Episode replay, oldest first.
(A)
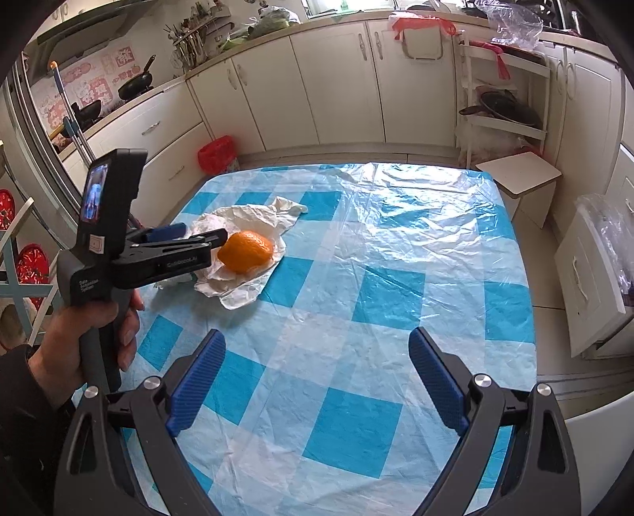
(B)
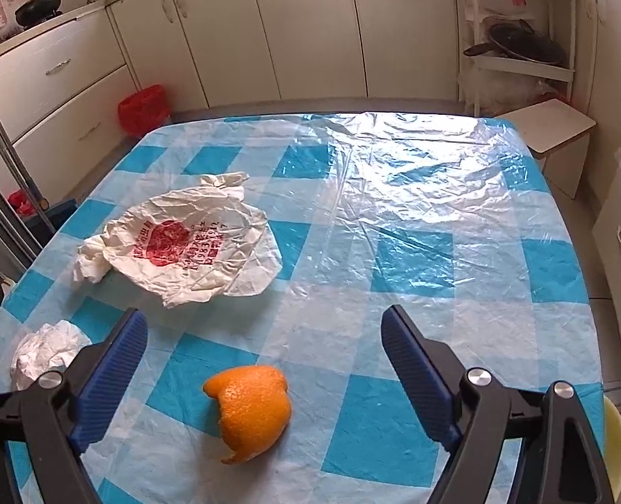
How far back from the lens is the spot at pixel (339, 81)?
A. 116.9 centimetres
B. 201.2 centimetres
A
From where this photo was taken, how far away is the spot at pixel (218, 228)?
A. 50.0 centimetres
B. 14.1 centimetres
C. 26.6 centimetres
C
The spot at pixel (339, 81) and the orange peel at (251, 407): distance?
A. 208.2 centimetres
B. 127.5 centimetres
B
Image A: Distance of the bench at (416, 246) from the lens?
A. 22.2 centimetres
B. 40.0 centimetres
A
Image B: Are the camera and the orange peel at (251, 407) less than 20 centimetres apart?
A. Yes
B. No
A
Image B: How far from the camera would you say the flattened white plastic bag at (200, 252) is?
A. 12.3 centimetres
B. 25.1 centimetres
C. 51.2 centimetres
B
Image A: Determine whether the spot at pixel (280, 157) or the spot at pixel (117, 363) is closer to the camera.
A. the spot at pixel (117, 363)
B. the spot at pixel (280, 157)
A
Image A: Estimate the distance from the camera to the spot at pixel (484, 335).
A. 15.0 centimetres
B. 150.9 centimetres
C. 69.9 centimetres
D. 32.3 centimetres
A
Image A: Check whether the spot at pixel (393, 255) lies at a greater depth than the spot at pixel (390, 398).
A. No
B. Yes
B
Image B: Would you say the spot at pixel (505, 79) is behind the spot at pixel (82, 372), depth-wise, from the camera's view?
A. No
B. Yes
B
